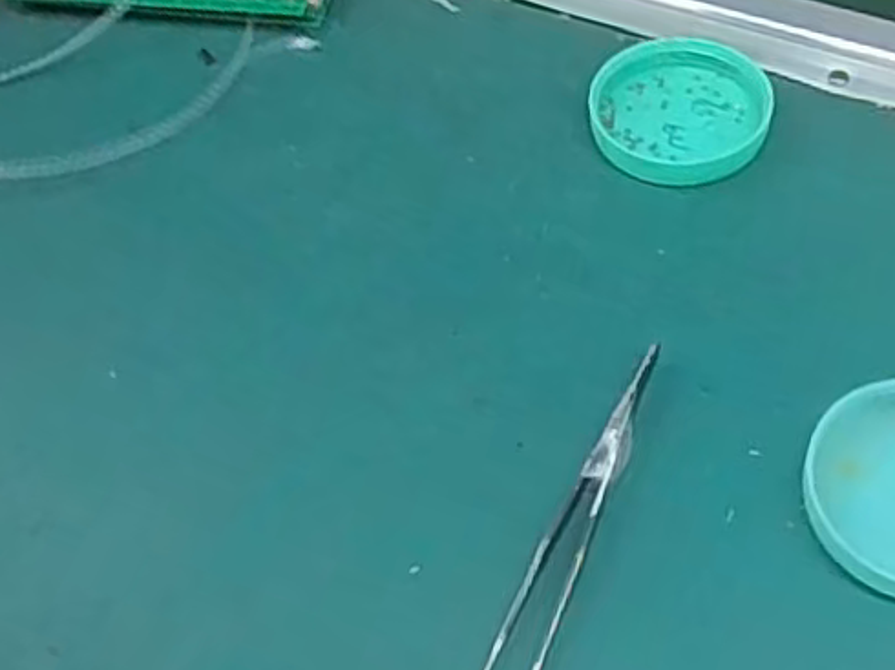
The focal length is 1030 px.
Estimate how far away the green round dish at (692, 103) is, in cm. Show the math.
Opposite edges: (587, 110), (775, 110)
True span: about 7.2 cm
Span in pixels = 775 - 587 = 188 px
Distance = focal length * true span / span in pixels = 1030 * 7.2 / 188 = 39.4 cm
